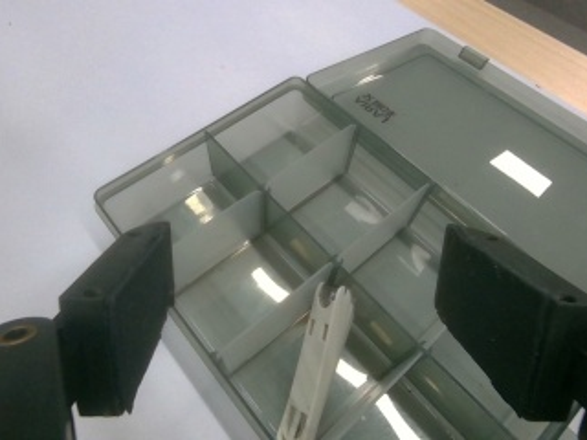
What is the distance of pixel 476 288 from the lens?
0.087m

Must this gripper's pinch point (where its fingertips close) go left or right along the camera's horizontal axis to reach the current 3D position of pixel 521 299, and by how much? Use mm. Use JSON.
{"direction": "right", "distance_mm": 40}

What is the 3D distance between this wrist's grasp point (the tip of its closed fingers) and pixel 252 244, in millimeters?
104

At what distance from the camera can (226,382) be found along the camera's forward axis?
141mm

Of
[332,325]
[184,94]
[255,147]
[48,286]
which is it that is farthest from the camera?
[184,94]

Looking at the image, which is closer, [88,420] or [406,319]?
[88,420]

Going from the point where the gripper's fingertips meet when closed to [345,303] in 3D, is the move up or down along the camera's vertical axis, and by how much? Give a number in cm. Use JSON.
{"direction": "down", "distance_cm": 2.8}

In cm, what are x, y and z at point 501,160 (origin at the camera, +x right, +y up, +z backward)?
(12.8, 3.7, -25.3)

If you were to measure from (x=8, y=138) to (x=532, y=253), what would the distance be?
1.049ft

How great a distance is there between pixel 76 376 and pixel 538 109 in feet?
0.992

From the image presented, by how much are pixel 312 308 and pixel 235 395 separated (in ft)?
0.160

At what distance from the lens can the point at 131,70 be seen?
0.281m

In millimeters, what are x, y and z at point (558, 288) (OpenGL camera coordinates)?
(46, -12, -72)

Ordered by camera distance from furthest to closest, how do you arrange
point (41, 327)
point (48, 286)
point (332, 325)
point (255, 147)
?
point (255, 147) > point (48, 286) > point (332, 325) > point (41, 327)

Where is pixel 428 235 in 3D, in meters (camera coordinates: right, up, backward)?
(0.073, -0.009, -0.222)

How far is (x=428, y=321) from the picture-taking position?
0.200 m

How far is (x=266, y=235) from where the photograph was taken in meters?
0.216

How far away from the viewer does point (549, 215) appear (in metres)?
0.235

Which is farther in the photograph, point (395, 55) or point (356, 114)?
point (395, 55)

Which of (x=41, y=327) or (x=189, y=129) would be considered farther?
(x=189, y=129)

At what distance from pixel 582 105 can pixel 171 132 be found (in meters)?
0.299

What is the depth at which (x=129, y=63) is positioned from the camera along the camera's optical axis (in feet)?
0.932

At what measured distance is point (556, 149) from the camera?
258 mm

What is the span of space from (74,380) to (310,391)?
0.114 meters

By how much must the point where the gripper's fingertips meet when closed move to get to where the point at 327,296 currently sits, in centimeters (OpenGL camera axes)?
(1.2, -2.6, -5.8)

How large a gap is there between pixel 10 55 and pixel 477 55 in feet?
1.115

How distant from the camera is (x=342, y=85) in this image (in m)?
0.257
